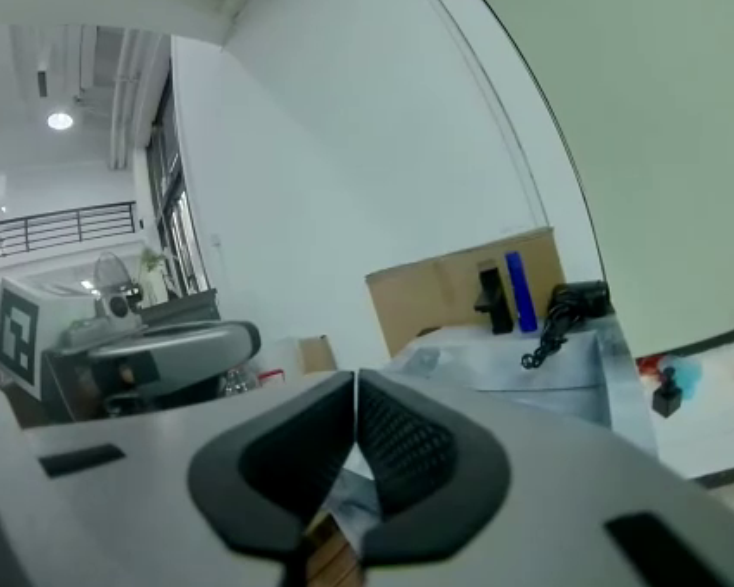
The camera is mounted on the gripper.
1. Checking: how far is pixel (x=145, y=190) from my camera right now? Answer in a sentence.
The distance from the camera to pixel (x=145, y=190) is 378.4 cm.
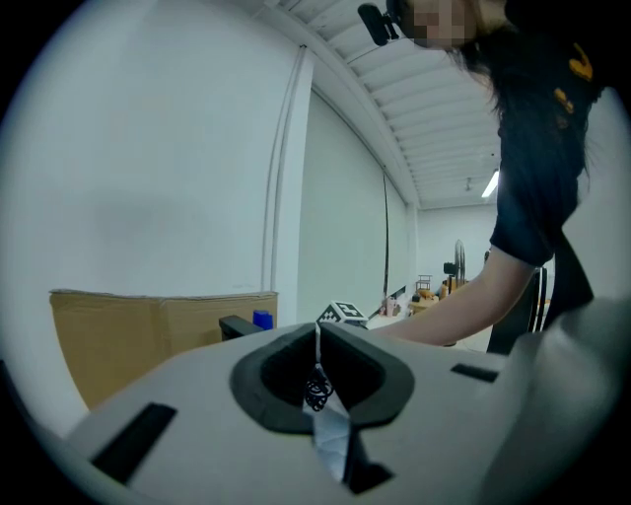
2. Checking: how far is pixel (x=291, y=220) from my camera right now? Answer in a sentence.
The distance from the camera to pixel (x=291, y=220) is 48.9 cm.
